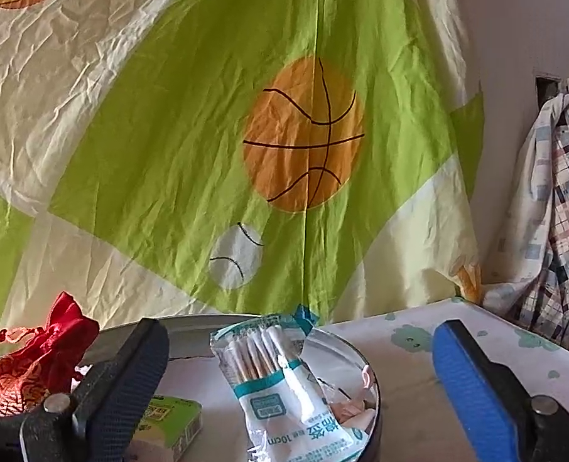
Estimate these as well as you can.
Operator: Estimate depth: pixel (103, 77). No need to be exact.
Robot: 0.33 m
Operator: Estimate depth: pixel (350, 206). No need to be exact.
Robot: 0.42 m
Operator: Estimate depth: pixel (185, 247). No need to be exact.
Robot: 0.41 m
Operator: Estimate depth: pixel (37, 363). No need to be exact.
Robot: 0.17 m
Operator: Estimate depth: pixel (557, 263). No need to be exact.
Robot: 0.43 m
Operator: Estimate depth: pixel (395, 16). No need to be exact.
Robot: 0.38 m
